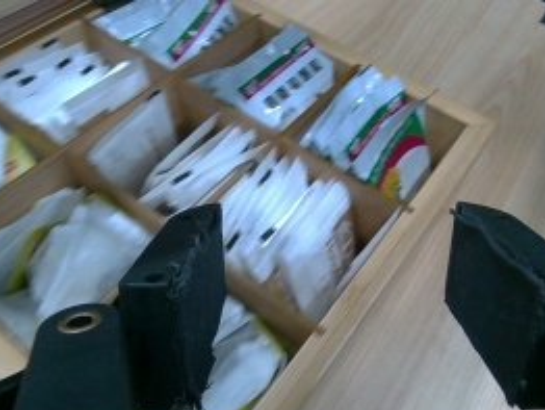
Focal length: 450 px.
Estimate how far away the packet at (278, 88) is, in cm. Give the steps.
Actual span: about 3.9 cm
Edges: (251, 57), (300, 113)
Span in the image = sqrt((300 - 251)^2 + (113 - 57)^2) = 74 px
Depth = focal length * actual span / span in the image = 450 * 3.9 / 74 = 23.7 cm
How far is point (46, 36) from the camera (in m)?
0.24
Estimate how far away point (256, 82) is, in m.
0.23
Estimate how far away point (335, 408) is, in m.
0.22
